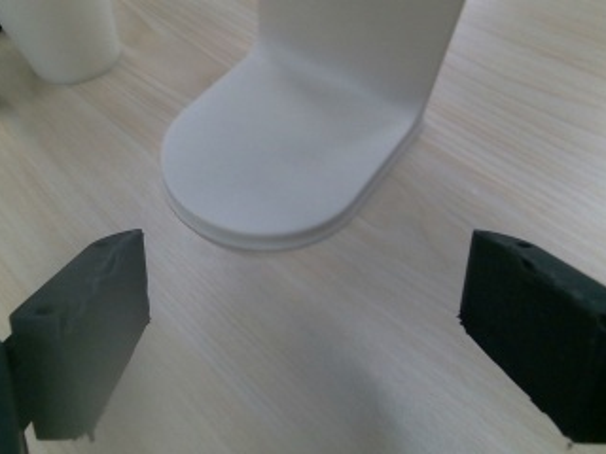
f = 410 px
1. is pixel <599, 231> closer than 20 inches to the camera
Yes
2. Relative to the camera, is pixel <309, 129> farther off than pixel <175, 341>?
Yes
3. In terms of depth, which comes first from the camera: pixel <69, 114> or pixel <277, 428>?
pixel <277, 428>
4. depth from camera for pixel <521, 106>
I need it in inches.
9.3
5. camera to pixel <563, 201> distance pls
I need it in inches.
8.0
6. What is the Euclidean distance between pixel <69, 114> and pixel <563, 201> (inches)?
10.2
7. How far is pixel <599, 231> located from pixel <175, 341> (inches)?
7.5
